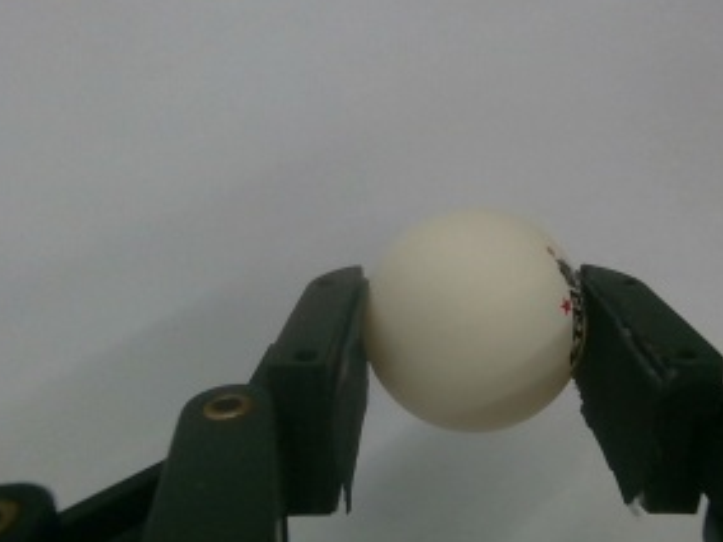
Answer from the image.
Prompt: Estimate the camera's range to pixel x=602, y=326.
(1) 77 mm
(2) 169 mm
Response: 1

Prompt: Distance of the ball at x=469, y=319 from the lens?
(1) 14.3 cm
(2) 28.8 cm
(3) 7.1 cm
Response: 3

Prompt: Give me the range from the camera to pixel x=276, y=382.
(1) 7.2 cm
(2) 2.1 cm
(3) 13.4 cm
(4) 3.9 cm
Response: 1

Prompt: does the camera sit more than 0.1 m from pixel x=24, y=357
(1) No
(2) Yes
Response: 2

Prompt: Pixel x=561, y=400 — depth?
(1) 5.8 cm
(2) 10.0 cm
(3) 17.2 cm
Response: 3

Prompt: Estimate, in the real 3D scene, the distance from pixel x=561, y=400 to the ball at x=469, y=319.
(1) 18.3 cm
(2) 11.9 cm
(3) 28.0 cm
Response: 2

